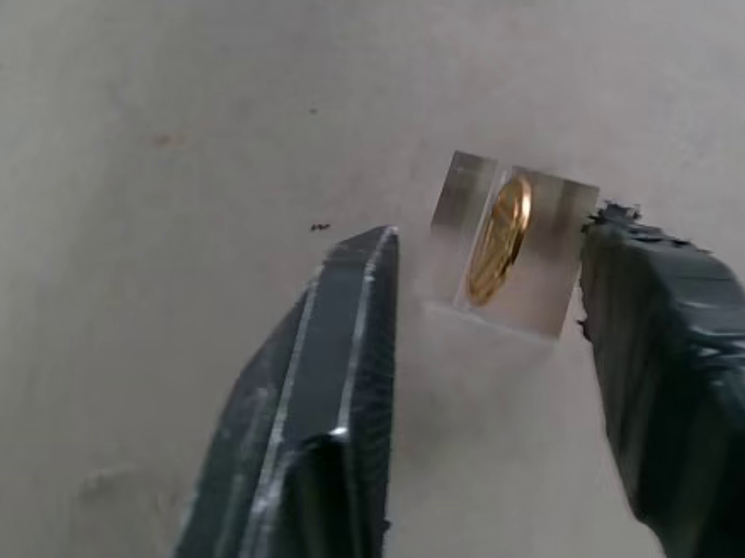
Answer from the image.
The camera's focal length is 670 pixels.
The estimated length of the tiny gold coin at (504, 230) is 0.9 inches.
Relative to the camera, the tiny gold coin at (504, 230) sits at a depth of 4.4 inches.
